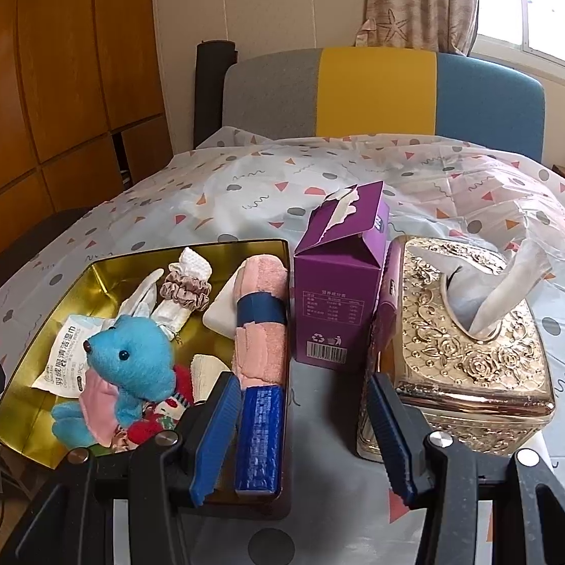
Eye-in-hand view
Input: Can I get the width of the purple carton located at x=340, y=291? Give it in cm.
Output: 6 centimetres
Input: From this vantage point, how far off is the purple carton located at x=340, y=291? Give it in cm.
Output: 22 centimetres
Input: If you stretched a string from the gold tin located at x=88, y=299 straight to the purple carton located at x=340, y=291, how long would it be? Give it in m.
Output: 0.34 metres
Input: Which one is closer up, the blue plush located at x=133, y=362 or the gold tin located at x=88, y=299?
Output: the blue plush
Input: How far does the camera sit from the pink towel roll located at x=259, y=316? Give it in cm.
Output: 26 centimetres
